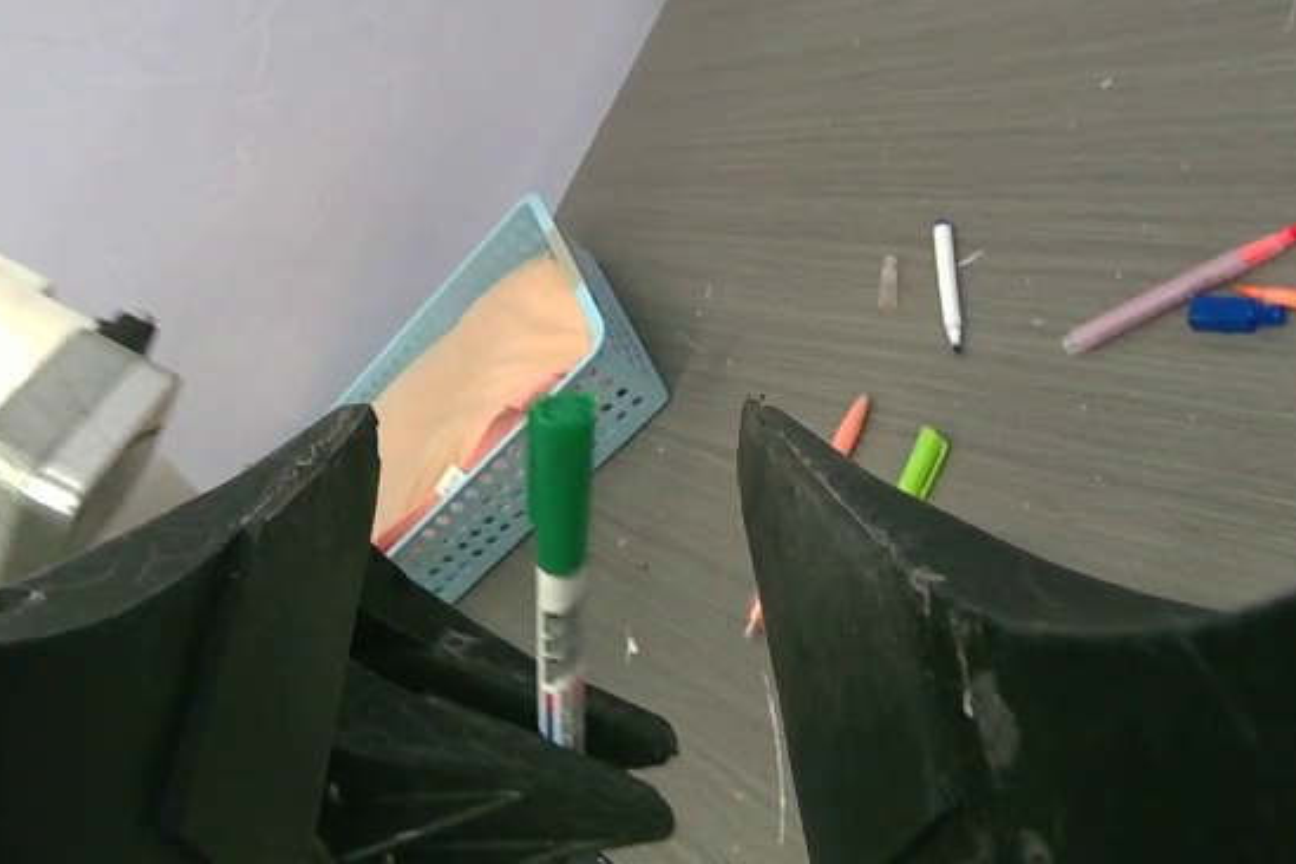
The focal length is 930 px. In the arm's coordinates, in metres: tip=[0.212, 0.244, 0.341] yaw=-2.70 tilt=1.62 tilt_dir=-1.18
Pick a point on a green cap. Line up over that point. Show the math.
Green cap: pixel (558, 475)
Where the gripper would land: (1206, 835)
Error right in the image ≈ -0.014 m
Error up in the image ≈ 0.005 m
Image right, in the arm's axes = (cos(yaw), sin(yaw)) = (cos(-2.70), sin(-2.70)) = (-0.904, -0.427)
Image up, in the arm's axes = (-sin(yaw), cos(yaw)) = (0.427, -0.904)
Move = error right × image right + error up × image up = -0.014 × (-0.904, -0.427) + 0.005 × (0.427, -0.904) = (0.015, 0.001) m
Goal = tip + move = (0.212, 0.244) + (0.015, 0.001) = (0.227, 0.245) m
Length of the move = √(0.015² + 0.001²) = 0.015 m
Lined up before moving (within 0.02 m)? 0.015 < 0.02, so yes
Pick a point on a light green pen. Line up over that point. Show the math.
Light green pen: pixel (924, 461)
Where the gripper would land: (1206, 835)
Error right in the image ≈ -0.049 m
Error up in the image ≈ 0.173 m
Image right, in the arm's axes = (cos(yaw), sin(yaw)) = (cos(-2.70), sin(-2.70)) = (-0.904, -0.427)
Image up, in the arm's axes = (-sin(yaw), cos(yaw)) = (0.427, -0.904)
Move = error right × image right + error up × image up = -0.049 × (-0.904, -0.427) + 0.173 × (0.427, -0.904) = (0.118, -0.135) m
Goal = tip + move = (0.212, 0.244) + (0.118, -0.135) = (0.330, 0.109) m
Length of the move = √(0.118² + (-0.135)²) = 0.179 m
Lined up before moving (within 0.02 m)? 0.179 ≥ 0.02, so no
